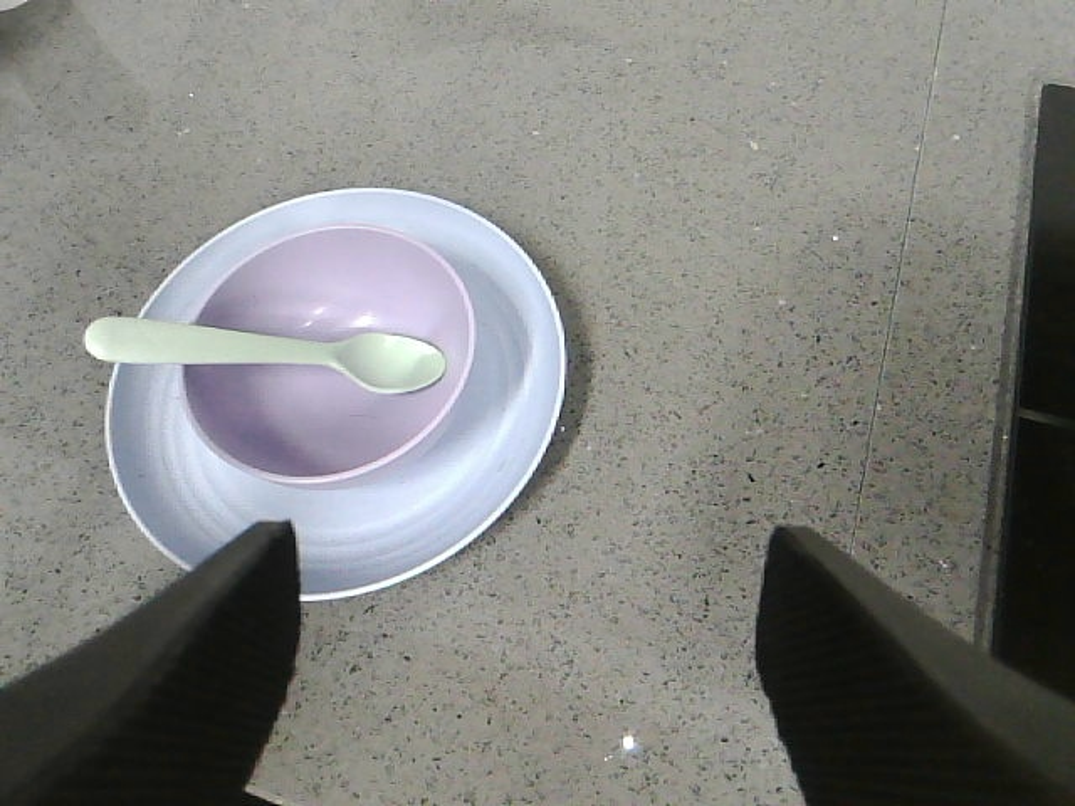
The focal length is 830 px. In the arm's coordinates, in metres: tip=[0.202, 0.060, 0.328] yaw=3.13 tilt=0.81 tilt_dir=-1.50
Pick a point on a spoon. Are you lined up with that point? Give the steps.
Spoon: pixel (382, 361)
Going straight down, the gripper lands at: (569, 703)
Offset right in the image: about -0.091 m
Offset up in the image: about 0.153 m
Image right, in the arm's axes = (cos(yaw), sin(yaw)) = (cos(3.13), sin(3.13)) = (-1.000, 0.012)
Image up, in the arm's axes = (-sin(yaw), cos(yaw)) = (-0.012, -1.000)
Move = offset right * image right + offset up * image up = -0.091 * (-1.000, 0.012) + 0.153 * (-0.012, -1.000) = (0.089, -0.154) m
New position = tip + move = (0.202, 0.060) + (0.089, -0.154) = (0.291, -0.094) m
Length of the move = sqrt(0.089^2 + (-0.154)^2) = 0.178 m
Lined up (within 0.02 m)? 0.178 >= 0.02, so no
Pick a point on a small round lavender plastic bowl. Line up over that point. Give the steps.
Small round lavender plastic bowl: pixel (299, 427)
Going straight down, the gripper lands at: (569, 703)
Offset right in the image: about -0.129 m
Offset up in the image: about 0.122 m
Image right, in the arm's axes = (cos(yaw), sin(yaw)) = (cos(3.13), sin(3.13)) = (-1.000, 0.012)
Image up, in the arm's axes = (-sin(yaw), cos(yaw)) = (-0.012, -1.000)
Move = offset right * image right + offset up * image up = -0.129 * (-1.000, 0.012) + 0.122 * (-0.012, -1.000) = (0.128, -0.124) m
New position = tip + move = (0.202, 0.060) + (0.128, -0.124) = (0.330, -0.064) m
Length of the move = sqrt(0.128^2 + (-0.124)^2) = 0.178 m
Already lined up (within 0.02 m)? 0.178 >= 0.02, so no
